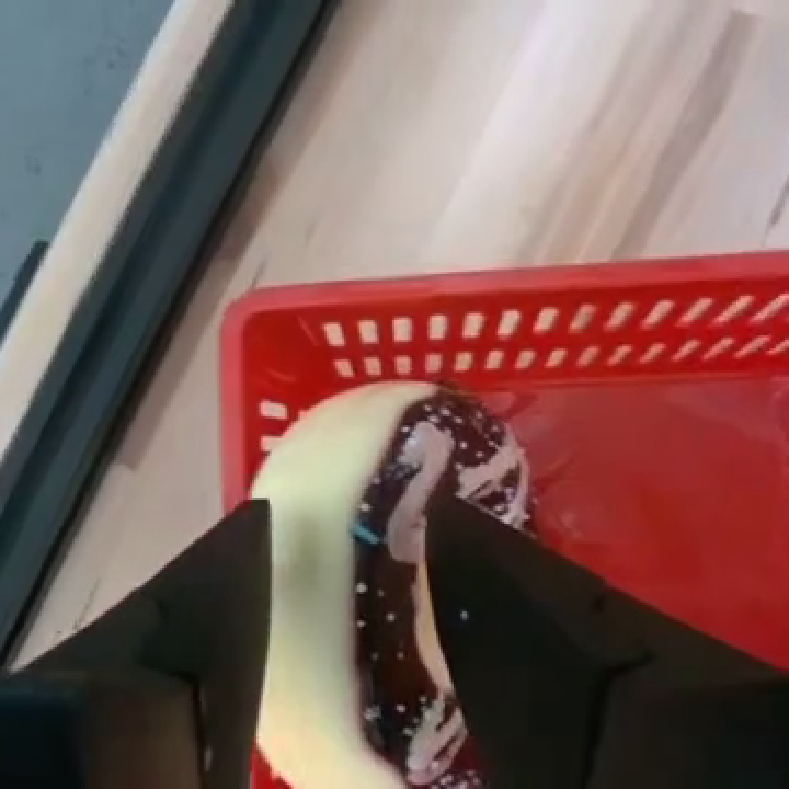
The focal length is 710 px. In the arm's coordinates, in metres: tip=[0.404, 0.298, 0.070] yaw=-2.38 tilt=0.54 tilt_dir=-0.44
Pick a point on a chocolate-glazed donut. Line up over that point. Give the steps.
Chocolate-glazed donut: pixel (450, 452)
Where the gripper would land: (357, 525)
Gap right in the image ≈ 0.015 m
Gap up in the image ≈ 0.012 m
Image right, in the arm's axes = (cos(yaw), sin(yaw)) = (cos(-2.38), sin(-2.38)) = (-0.724, -0.690)
Image up, in the arm's axes = (-sin(yaw), cos(yaw)) = (0.690, -0.724)
Move = gap right × image right + gap up × image up = 0.015 × (-0.724, -0.690) + 0.012 × (0.690, -0.724) = (-0.003, -0.019) m
New position = tip + move = (0.404, 0.298) + (-0.003, -0.019) = (0.401, 0.279) m
Length of the move = √((-0.003)² + (-0.019)²) = 0.019 m
Lined up to begin with (within 0.02 m)? 0.019 < 0.02, so yes
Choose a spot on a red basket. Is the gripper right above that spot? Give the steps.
Red basket: pixel (741, 393)
Where the gripper would land: (357, 525)
Gap right in the image ≈ 0.084 m
Gap up in the image ≈ 0.030 m
Image right, in the arm's axes = (cos(yaw), sin(yaw)) = (cos(-2.38), sin(-2.38)) = (-0.724, -0.690)
Image up, in the arm's axes = (-sin(yaw), cos(yaw)) = (0.690, -0.724)
Move = gap right × image right + gap up × image up = 0.084 × (-0.724, -0.690) + 0.030 × (0.690, -0.724) = (-0.040, -0.080) m
New position = tip + move = (0.404, 0.298) + (-0.040, -0.080) = (0.364, 0.218) m
Length of the move = √((-0.040)² + (-0.080)²) = 0.089 m
Lined up (within 0.02 m)? 0.089 ≥ 0.02, so no
